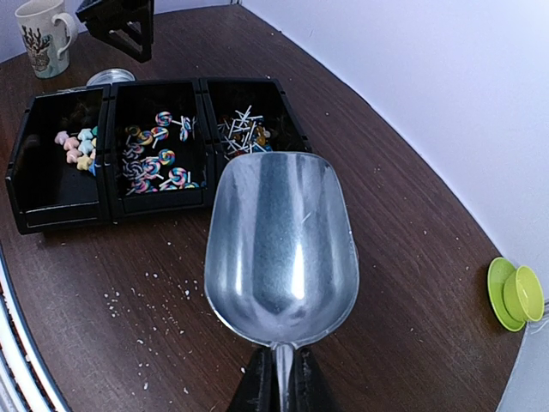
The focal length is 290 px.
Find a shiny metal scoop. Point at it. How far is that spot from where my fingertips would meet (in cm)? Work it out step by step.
Where the fingertips would meet: pixel (283, 359), depth ≈ 9.2 cm
Shiny metal scoop: pixel (280, 276), depth ≈ 11.5 cm
Ahead = object depth − fingertip depth = 11.5 − 9.2 = 2.3 cm
Right of the fingertips ≈ -0.1 cm
Down from the fingertips ≈ -2.5 cm
Distance = √(ahead² + right² + down²) = √(2.3² + (-0.1)² + (-2.5)²) = 3.4 cm
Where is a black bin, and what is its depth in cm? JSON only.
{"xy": [54, 195], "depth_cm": 29.4}
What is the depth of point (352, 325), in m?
0.331
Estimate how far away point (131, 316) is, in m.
0.264
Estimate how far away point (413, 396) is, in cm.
29.7
